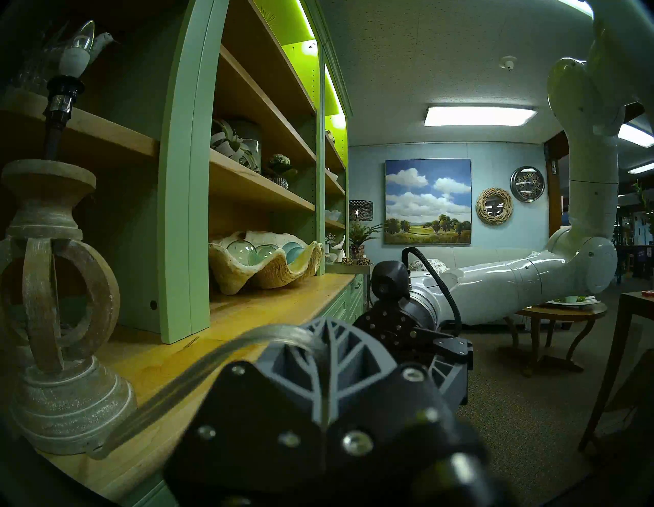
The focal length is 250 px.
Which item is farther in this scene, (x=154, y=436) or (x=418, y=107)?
(x=418, y=107)

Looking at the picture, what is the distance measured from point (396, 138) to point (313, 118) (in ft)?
8.53

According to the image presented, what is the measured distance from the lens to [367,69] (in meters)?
2.06

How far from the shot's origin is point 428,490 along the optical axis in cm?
4.1

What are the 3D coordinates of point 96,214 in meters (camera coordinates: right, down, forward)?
(-0.438, -0.076, 0.403)

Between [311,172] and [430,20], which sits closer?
[311,172]

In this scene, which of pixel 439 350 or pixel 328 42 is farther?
pixel 328 42

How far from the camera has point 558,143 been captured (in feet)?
9.17

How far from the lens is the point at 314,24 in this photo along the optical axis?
3.691ft

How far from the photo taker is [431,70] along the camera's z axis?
1990 mm

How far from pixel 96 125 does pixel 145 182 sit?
0.13 metres

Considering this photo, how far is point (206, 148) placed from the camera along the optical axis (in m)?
0.44

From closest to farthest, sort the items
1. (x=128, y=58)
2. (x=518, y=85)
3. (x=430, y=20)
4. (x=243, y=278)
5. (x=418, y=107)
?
(x=128, y=58)
(x=243, y=278)
(x=430, y=20)
(x=518, y=85)
(x=418, y=107)

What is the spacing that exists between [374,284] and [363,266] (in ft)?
3.75

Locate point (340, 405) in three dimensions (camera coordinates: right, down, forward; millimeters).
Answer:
(4, 42, 67)

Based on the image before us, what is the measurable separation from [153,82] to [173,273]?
33.4 centimetres

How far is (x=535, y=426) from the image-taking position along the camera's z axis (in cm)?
96.3

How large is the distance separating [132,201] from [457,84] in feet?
9.39

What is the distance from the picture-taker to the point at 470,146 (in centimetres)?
332.0

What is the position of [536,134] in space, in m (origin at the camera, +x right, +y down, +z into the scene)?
(2.885, -1.658, 2.870)

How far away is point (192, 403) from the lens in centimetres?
21.8

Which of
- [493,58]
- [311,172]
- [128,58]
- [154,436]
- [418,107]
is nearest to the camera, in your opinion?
[154,436]

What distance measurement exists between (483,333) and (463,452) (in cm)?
295.6
